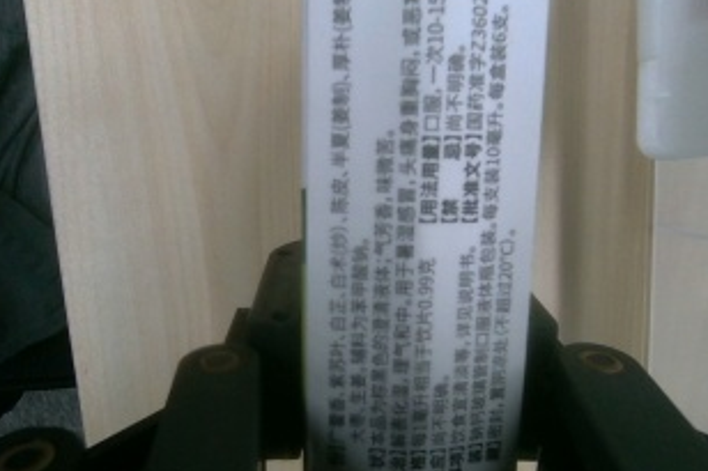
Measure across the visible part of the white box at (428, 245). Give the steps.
Actual size ≈ 3.1 cm
Opposite edges: (306, 245), (532, 245)
Size in the image = 532 - 306 = 226 px
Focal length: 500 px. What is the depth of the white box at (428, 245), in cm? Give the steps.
Distance = focal length × actual size / size in the image = 500 × 3.1 / 226 = 6.9 cm
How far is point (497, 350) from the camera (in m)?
0.07
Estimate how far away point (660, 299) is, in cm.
19.5
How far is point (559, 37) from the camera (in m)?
0.17
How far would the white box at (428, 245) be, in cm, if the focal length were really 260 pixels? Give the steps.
Distance = focal length × actual size / size in the image = 260 × 3.1 / 226 = 3.6 cm
